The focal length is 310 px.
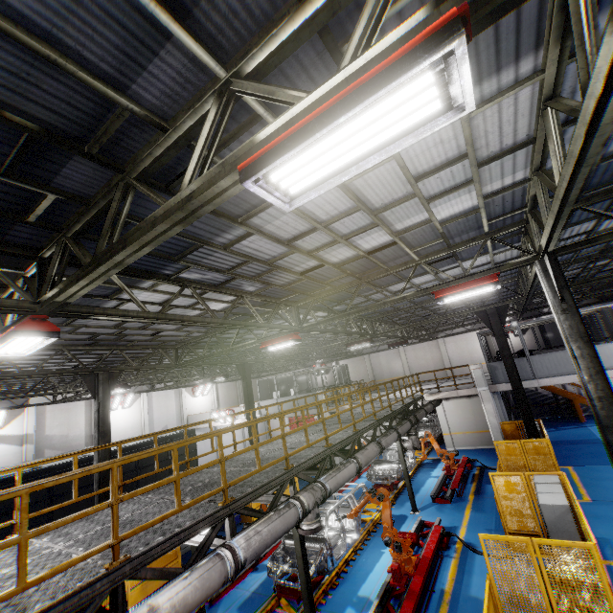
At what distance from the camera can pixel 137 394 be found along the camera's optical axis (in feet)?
92.2

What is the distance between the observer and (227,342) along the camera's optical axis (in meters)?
17.2

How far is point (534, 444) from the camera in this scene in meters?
12.6

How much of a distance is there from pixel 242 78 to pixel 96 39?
1224mm

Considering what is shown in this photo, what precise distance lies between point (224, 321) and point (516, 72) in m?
7.49

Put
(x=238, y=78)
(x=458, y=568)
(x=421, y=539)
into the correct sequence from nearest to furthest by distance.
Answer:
1. (x=238, y=78)
2. (x=458, y=568)
3. (x=421, y=539)

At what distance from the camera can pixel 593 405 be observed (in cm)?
675

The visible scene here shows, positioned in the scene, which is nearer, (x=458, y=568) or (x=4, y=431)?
(x=458, y=568)

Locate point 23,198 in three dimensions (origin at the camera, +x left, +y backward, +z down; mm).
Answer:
(3845, -4164, -1464)

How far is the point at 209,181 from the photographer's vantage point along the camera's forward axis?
9.70 ft

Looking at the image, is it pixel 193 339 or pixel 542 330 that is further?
pixel 542 330

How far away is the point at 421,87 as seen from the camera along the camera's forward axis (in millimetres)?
1836

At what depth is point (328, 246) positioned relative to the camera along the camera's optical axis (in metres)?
7.26

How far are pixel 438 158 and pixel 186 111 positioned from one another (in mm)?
3788

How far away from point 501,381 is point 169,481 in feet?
58.3

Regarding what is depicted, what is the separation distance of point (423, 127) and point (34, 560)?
7.84m

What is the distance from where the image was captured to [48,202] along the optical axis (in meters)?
4.21

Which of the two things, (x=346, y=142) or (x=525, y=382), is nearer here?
(x=346, y=142)

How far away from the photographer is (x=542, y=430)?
15641mm

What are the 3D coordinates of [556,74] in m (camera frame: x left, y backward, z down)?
(-2.89, -3.55, -2.69)

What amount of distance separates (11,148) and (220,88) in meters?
2.52

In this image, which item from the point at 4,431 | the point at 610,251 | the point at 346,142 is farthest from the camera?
the point at 4,431

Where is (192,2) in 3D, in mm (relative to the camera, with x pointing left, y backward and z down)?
(918, -2457, -2438)
